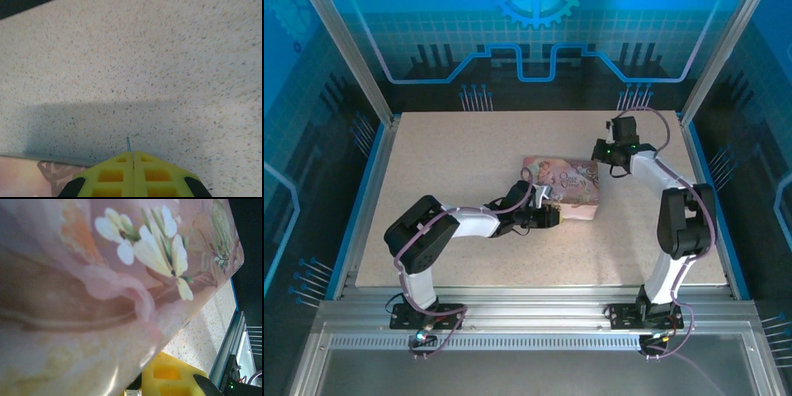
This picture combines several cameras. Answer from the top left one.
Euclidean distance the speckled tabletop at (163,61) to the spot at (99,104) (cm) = 11.2
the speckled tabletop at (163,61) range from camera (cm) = 22.4
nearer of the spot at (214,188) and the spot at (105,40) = spot at (214,188)
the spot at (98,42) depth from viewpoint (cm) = 27.0
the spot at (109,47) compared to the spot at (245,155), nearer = spot at (245,155)
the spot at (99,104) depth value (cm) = 24.3
